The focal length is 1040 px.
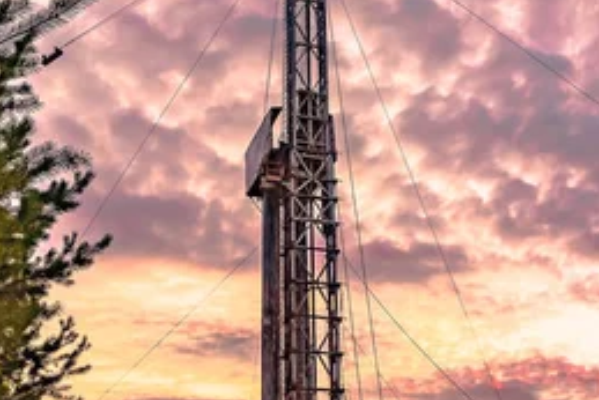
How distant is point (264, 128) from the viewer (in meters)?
49.9

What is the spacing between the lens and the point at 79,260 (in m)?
23.0

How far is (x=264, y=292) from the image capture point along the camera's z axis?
156 ft

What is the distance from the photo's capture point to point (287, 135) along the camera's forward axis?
48.0 meters

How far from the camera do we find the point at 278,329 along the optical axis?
45.9 metres

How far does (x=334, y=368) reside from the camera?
44001 mm

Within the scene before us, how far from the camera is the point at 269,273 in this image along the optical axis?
1884 inches

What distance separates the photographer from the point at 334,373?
4393cm
